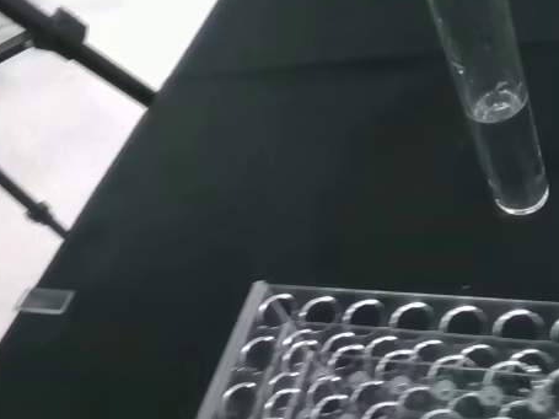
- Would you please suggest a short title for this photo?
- Test tube above a clear rack
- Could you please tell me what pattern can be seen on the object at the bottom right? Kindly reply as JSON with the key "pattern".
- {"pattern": "rows of round holes"}
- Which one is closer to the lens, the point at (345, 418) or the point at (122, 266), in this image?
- the point at (345, 418)
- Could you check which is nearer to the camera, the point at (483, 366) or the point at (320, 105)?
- the point at (483, 366)
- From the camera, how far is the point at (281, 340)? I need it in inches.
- about 17.1 in
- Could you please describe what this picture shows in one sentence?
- A clear test tube partly filled with colourless liquid is above a dark surface, with a transparent rack at the bottom right and black rods against a pale background at the upper left.
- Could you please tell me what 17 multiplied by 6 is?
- 102
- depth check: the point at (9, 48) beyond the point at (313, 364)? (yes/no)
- yes
